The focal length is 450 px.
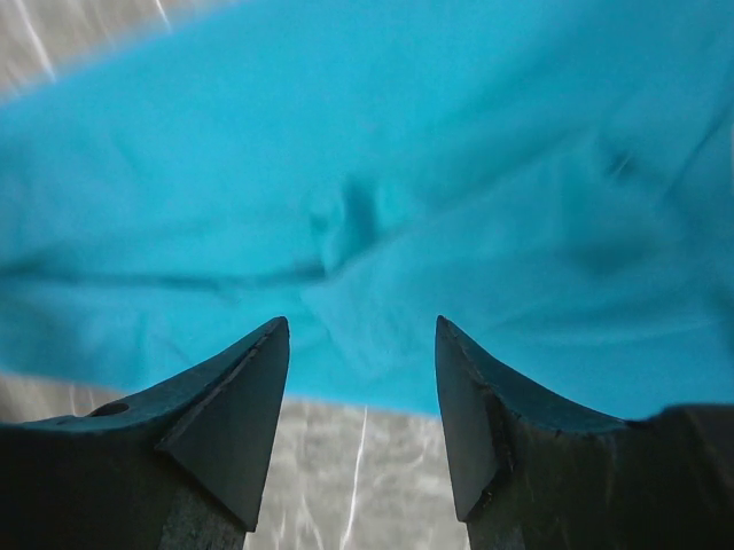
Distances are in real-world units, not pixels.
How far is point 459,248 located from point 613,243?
64mm

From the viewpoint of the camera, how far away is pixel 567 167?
18.3cm

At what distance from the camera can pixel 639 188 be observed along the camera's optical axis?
0.17 m

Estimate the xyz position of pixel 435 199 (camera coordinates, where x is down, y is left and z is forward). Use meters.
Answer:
(-0.034, -0.027, 0.208)

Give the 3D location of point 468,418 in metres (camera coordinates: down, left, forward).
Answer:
(0.030, -0.019, 0.091)

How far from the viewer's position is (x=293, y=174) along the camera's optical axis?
237 mm

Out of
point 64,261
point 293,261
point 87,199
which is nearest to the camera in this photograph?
point 293,261

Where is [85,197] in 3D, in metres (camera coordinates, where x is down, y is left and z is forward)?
(-0.052, 0.201, 0.309)

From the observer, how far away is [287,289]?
0.26m

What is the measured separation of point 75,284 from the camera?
34.0 centimetres

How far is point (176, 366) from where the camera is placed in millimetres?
324

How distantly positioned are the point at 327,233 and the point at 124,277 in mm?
174

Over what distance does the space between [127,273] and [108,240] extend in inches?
1.05

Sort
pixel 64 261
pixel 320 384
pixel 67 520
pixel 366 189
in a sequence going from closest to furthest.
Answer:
pixel 67 520 → pixel 366 189 → pixel 320 384 → pixel 64 261

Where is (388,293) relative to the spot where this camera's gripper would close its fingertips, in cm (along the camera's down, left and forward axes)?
(-0.8, -1.1, 8.2)

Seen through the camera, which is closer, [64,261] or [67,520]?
[67,520]

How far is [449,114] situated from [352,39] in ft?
0.19

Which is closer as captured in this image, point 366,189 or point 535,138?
point 535,138

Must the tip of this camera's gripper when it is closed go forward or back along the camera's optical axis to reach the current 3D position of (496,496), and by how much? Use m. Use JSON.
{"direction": "back", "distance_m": 0.078}

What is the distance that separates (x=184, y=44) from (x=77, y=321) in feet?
0.78

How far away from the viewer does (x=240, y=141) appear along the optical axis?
0.24 meters

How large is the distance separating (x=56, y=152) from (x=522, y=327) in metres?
0.33

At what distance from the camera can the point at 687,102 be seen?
0.16 m

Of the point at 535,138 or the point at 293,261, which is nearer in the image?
the point at 535,138

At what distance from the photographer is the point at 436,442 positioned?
255 millimetres

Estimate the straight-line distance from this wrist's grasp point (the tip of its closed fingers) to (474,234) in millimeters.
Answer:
83

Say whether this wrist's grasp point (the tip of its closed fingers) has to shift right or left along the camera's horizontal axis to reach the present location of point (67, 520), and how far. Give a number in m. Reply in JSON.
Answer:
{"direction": "left", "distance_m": 0.029}
